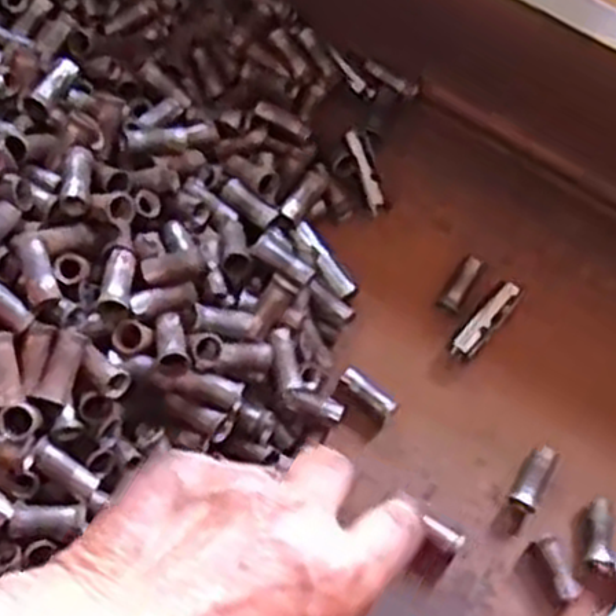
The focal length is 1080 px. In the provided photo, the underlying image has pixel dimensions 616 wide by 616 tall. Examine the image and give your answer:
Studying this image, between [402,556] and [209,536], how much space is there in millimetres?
64

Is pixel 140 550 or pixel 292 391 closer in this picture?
pixel 140 550

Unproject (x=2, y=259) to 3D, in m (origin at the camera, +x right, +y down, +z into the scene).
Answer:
(-0.102, -0.016, 0.362)

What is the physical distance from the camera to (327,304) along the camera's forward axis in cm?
42.5

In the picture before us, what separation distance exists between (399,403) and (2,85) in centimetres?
19.3

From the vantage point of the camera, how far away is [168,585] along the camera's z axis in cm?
29.0

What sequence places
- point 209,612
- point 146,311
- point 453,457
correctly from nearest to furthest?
point 209,612 < point 146,311 < point 453,457

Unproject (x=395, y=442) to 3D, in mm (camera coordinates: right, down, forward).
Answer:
(34, 53, 422)

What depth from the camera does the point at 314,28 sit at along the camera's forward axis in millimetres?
461

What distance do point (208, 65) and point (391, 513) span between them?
21.9 centimetres

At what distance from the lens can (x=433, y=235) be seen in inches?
17.53

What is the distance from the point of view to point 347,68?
46.2 cm

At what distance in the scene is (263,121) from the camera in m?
0.45

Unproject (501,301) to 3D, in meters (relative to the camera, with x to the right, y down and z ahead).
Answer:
(0.078, -0.002, 0.434)

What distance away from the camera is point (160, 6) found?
18.45 inches

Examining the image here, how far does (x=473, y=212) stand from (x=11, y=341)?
196 mm

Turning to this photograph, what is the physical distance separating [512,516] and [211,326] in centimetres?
13.7

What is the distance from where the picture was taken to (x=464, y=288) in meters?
0.43

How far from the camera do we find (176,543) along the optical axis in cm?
29.9

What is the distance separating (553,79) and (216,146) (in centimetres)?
14.5

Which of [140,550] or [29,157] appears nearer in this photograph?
[140,550]

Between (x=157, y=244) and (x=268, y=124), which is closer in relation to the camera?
(x=157, y=244)

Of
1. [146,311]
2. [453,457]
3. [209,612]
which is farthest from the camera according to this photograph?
[453,457]
